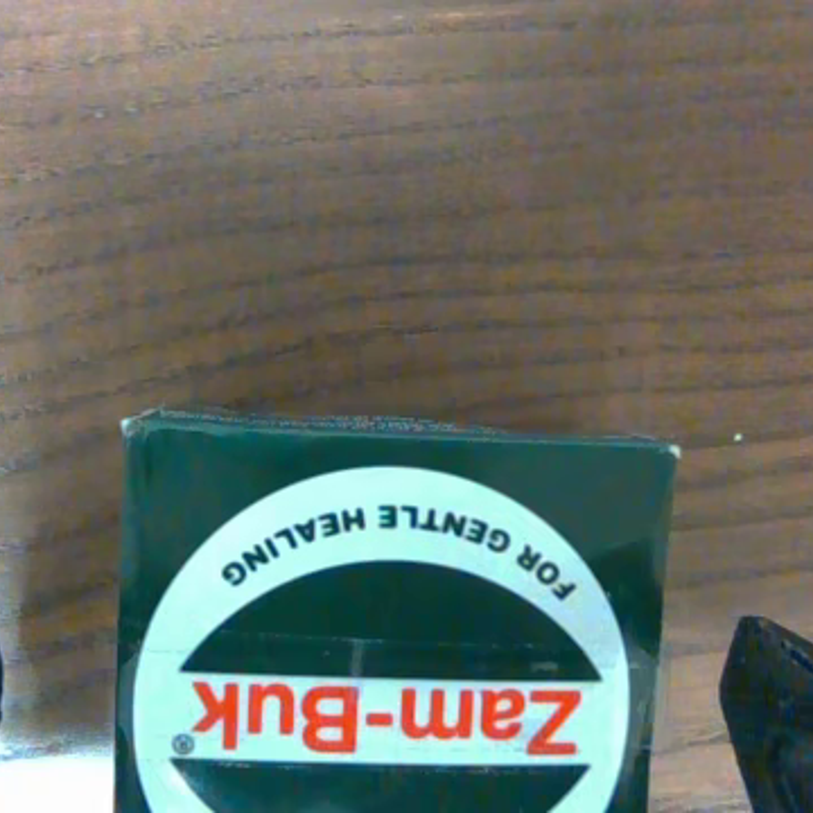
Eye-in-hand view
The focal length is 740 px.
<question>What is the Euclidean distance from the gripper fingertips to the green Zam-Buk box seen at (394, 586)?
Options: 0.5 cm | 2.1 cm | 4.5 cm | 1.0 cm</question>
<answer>2.1 cm</answer>
